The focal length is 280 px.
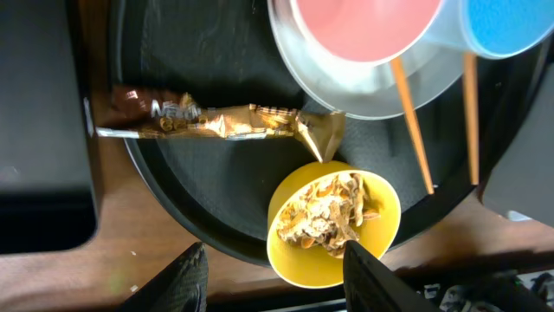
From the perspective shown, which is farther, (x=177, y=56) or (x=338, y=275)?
(x=338, y=275)

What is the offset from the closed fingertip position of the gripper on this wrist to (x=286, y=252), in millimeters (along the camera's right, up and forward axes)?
(9, -53, 160)

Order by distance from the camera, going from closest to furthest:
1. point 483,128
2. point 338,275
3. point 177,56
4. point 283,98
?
point 177,56 → point 283,98 → point 338,275 → point 483,128

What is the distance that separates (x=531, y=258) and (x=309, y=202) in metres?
0.418

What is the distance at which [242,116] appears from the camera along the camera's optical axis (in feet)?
0.664

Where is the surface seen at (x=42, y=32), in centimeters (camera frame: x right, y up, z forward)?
(-14.5, 7.7, 17.2)

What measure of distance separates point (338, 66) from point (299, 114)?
0.052m

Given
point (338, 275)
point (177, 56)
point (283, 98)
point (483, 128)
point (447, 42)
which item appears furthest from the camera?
point (483, 128)

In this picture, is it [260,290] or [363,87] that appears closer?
[363,87]

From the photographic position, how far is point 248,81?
0.215m

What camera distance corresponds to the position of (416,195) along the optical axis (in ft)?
1.015

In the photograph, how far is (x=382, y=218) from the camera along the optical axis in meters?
0.253

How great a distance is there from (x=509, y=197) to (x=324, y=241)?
0.725 ft

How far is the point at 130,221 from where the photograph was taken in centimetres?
23.9

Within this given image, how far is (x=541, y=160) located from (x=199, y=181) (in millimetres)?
333

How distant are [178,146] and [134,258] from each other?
4.70 inches

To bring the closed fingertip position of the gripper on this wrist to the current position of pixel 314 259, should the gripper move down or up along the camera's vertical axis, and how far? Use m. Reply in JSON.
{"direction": "down", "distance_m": 0.062}

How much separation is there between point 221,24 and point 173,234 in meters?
0.182

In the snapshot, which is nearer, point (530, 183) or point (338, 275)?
point (338, 275)

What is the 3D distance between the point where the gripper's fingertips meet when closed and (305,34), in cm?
9.6

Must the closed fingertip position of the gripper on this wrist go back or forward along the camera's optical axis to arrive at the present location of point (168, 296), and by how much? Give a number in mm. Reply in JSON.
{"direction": "back", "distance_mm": 32}

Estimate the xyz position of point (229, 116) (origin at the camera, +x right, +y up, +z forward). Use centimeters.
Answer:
(-3.4, 2.8, 19.9)

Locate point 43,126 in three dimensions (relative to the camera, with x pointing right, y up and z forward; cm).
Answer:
(-16.2, 2.1, 19.3)

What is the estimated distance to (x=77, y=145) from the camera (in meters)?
0.203

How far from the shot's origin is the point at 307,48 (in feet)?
0.680

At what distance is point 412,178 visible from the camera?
29.7cm

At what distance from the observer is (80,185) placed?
216 millimetres
